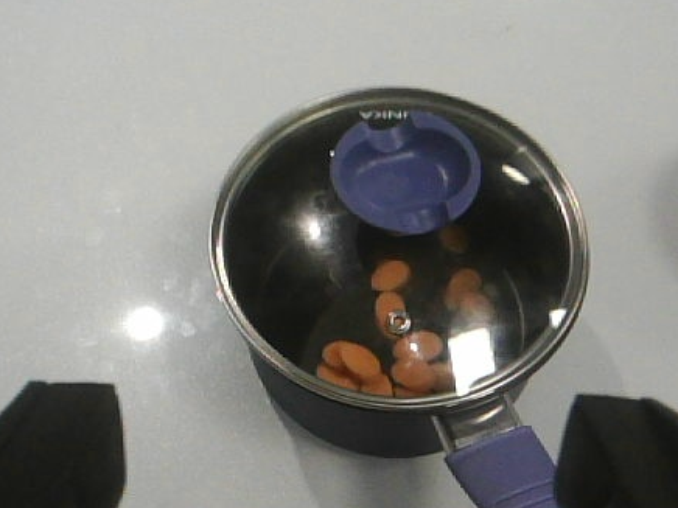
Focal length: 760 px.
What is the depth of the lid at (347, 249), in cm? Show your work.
Physical size ≈ 17.2 cm
Edge pixels: (212, 249), (585, 249)
Apparent size = 585 - 212 = 373 px
Depth = focal length · physical size / apparent size = 760 · 17.2 / 373 = 35.0 cm
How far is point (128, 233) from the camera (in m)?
0.466
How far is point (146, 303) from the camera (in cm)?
44.0
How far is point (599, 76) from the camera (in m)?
0.529
